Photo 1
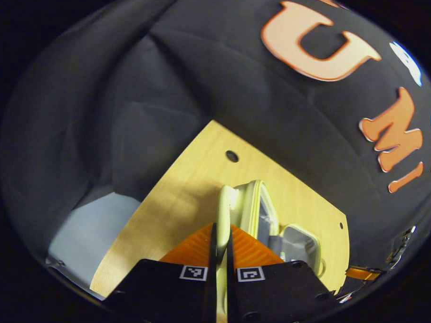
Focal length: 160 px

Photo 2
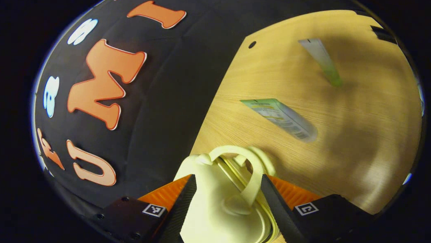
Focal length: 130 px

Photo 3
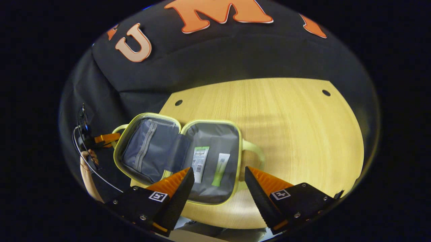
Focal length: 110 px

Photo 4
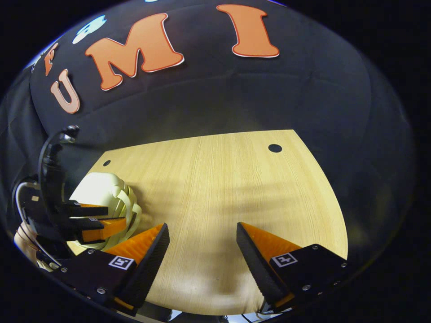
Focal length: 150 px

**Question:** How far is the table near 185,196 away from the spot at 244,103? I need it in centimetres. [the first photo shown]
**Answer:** Around 36.8 centimeters.

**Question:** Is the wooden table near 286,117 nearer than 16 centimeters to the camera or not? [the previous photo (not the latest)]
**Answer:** nope

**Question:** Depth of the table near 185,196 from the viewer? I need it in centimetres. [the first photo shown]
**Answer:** Estimated at 34.2 centimeters.

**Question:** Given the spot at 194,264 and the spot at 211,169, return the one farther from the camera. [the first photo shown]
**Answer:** Farther: the spot at 211,169

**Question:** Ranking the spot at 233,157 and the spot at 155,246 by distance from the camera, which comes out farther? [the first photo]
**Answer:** The spot at 233,157 is further away.

